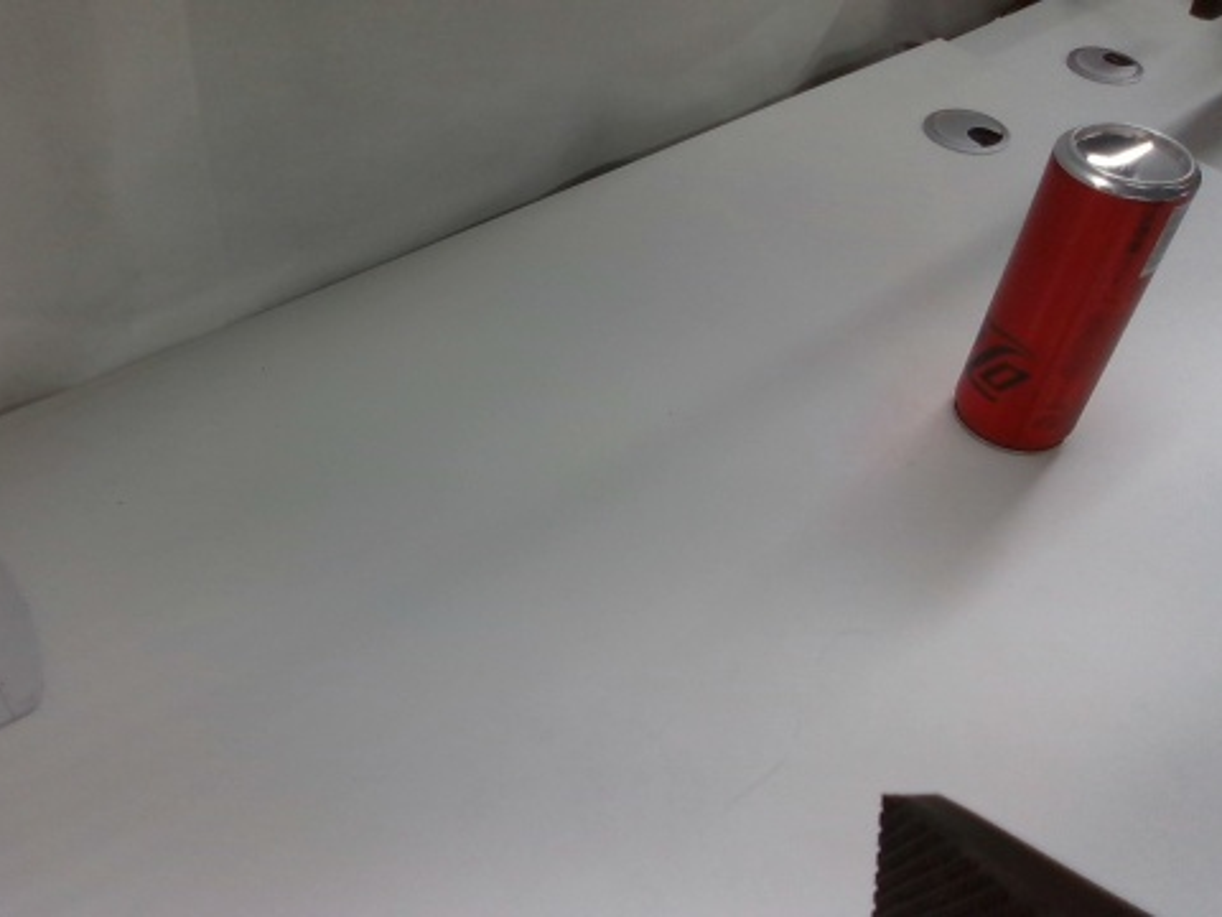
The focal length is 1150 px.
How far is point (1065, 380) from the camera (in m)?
0.473
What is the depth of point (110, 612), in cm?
46.2
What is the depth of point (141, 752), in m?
0.421
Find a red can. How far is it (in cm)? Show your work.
Position in the image: (1121, 182)
Edge pixels: (986, 439), (1144, 131)
Apparent span = √((1144 − 986)² + (439 − 131)²) = 346 px
True span ≈ 13.5 cm
Depth = focal length × true span / apparent span = 1150 × 13.5 / 346 = 44.9 cm
